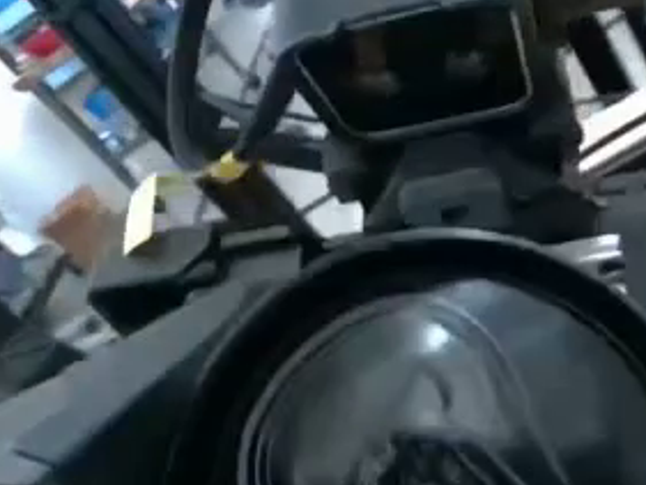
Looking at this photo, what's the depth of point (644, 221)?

14.1 centimeters

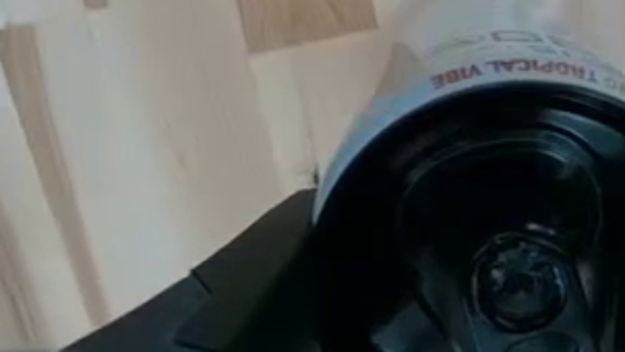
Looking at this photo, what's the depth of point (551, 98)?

7.5 centimeters

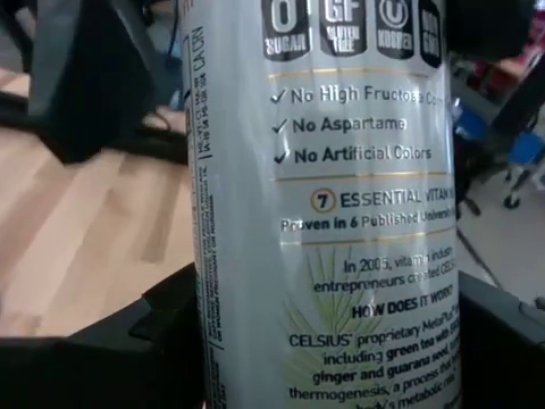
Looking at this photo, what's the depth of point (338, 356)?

6.0 centimeters

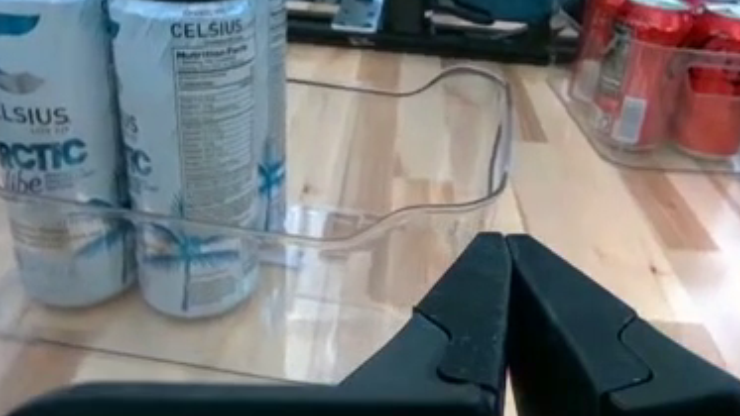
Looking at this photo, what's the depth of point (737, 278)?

33.9 centimeters

